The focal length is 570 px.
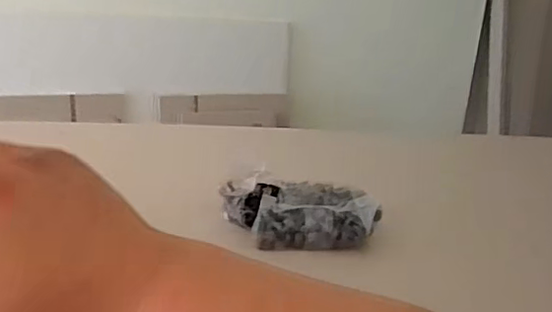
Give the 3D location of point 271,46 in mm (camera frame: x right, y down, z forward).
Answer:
(-12, -293, 1547)

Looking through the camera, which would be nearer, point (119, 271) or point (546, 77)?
point (119, 271)

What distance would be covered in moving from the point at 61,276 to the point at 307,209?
0.627 feet

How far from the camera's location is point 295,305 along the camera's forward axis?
0.241 meters

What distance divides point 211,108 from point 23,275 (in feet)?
3.871

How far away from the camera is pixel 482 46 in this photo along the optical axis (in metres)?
1.791

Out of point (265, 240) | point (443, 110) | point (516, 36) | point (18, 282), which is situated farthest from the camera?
point (516, 36)

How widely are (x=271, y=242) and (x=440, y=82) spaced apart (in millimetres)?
1714

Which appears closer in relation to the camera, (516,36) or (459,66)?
(459,66)

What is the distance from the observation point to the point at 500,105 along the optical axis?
1.758 meters

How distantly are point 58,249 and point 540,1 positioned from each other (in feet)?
7.044

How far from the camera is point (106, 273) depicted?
24.7 cm

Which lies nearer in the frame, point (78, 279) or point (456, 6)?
point (78, 279)

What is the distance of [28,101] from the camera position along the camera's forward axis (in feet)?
4.201

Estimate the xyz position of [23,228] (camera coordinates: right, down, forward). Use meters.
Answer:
(-0.104, 0.030, 0.237)

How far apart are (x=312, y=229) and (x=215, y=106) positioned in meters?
1.048

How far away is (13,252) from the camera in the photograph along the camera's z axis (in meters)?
0.235

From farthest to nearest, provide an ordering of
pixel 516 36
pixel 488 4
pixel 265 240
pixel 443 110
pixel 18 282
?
pixel 516 36 > pixel 443 110 > pixel 488 4 > pixel 265 240 > pixel 18 282

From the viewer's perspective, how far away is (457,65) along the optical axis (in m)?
1.889

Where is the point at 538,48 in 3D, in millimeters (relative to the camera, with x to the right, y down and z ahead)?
(926, -377, 2024)

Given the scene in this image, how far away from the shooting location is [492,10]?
5.756 feet

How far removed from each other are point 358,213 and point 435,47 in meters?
1.715

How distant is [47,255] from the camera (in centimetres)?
24.0
